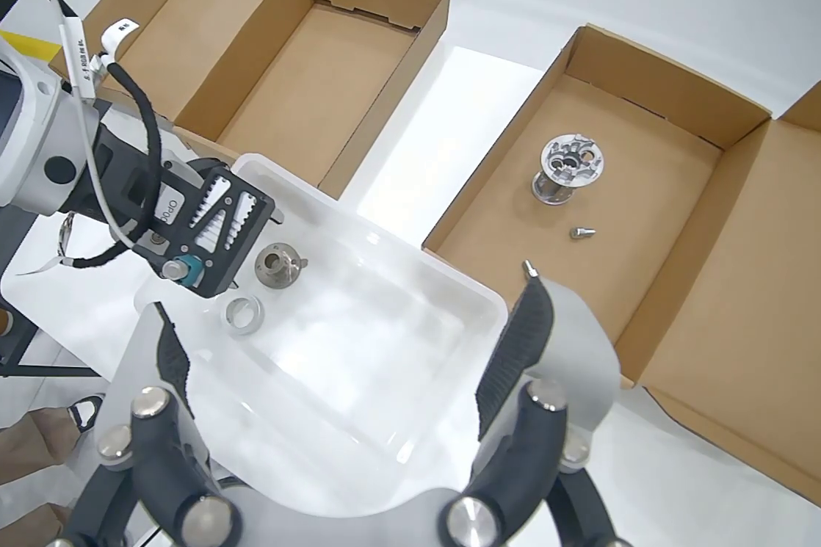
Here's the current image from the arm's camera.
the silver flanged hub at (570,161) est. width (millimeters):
53
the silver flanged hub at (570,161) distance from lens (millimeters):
343
